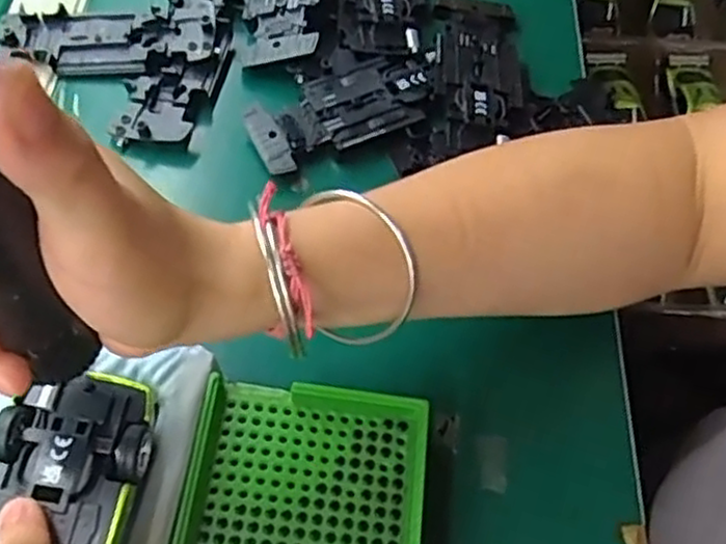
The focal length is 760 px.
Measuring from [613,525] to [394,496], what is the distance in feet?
0.306

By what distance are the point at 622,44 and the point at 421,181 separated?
540 mm

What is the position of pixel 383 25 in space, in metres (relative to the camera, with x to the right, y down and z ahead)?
(0.012, -0.141, 0.434)

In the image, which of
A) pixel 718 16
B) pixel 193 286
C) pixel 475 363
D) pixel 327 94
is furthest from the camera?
pixel 718 16

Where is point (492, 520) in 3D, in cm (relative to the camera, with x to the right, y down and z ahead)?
(5.3, 10.2, 31.7)

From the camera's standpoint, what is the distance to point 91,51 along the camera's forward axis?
1.395 feet

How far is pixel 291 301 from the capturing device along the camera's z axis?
0.240m

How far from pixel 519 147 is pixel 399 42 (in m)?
0.148

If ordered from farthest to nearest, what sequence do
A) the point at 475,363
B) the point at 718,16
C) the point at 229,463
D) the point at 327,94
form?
the point at 718,16
the point at 327,94
the point at 475,363
the point at 229,463

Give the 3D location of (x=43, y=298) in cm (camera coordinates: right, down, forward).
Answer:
(-8.5, 0.7, 19.9)

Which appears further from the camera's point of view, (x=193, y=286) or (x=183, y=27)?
(x=183, y=27)

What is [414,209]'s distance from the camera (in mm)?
273

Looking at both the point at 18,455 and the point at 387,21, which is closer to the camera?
the point at 18,455

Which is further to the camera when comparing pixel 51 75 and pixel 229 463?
pixel 51 75

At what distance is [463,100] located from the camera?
405 millimetres

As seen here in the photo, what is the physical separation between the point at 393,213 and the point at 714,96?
56.9 centimetres

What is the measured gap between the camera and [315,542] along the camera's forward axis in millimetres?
292

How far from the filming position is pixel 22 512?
24.8cm

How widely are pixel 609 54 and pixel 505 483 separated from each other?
1.768 ft

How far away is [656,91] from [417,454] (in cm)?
54.3

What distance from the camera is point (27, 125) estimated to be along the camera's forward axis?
0.482ft

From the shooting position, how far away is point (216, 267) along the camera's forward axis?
0.228 metres

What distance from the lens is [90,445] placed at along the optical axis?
0.883 ft
